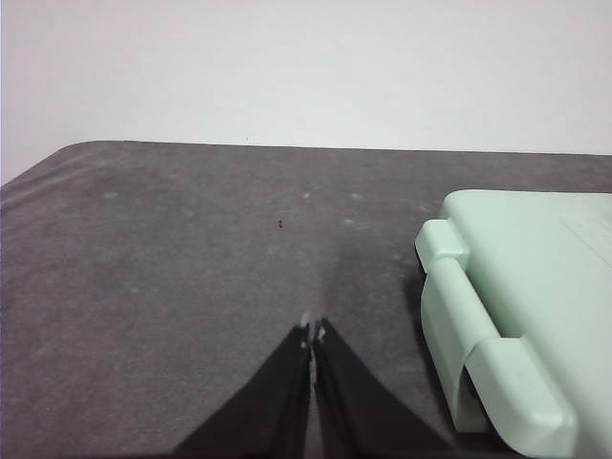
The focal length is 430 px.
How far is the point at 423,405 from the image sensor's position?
0.269 m

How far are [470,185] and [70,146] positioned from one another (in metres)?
0.603

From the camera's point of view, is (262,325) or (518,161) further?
(518,161)

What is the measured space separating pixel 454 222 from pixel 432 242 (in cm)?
3.0

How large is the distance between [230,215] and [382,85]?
34.4 centimetres

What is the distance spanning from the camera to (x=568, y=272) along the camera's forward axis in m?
0.244

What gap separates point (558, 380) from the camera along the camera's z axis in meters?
0.181

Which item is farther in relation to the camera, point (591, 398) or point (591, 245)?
point (591, 245)

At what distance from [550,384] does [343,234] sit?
290mm

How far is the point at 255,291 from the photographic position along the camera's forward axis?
0.367 metres

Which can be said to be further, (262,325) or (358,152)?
(358,152)

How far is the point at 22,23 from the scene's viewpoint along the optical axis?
619mm

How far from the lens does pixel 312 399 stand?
113mm

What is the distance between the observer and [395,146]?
2.371 feet

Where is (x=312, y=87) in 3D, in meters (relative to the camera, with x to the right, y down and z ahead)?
(-0.002, -0.221, 0.674)

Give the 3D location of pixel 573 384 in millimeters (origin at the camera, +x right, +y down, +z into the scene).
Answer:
(105, 63, 176)

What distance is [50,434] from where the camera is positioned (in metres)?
0.244
